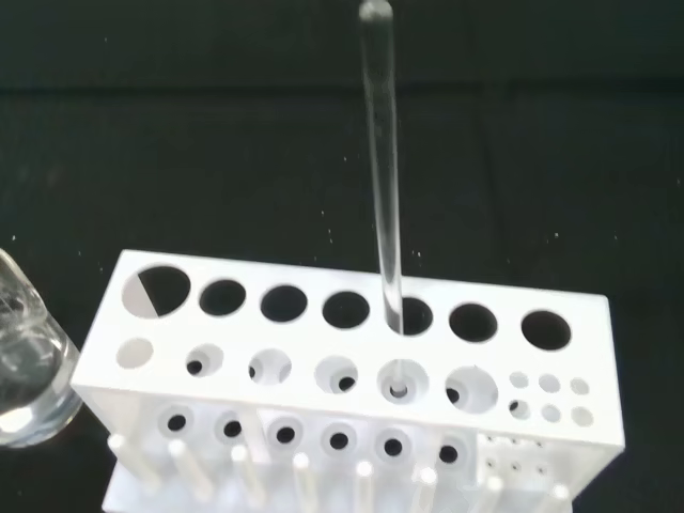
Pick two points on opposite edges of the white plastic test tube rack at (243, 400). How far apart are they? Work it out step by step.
Physical span: about 22.5 cm
Edge pixels: (73, 382), (617, 382)
Span in the image = 617 - 73 = 544 px
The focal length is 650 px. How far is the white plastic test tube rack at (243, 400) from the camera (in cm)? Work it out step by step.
Depth = focal length * physical span / span in the image = 650 * 22.5 / 544 = 26.9 cm
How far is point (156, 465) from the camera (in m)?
0.329
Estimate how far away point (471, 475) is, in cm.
32.8
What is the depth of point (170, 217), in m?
0.434
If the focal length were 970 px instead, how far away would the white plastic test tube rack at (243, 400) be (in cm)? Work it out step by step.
Depth = focal length * physical span / span in the image = 970 * 22.5 / 544 = 40.1 cm
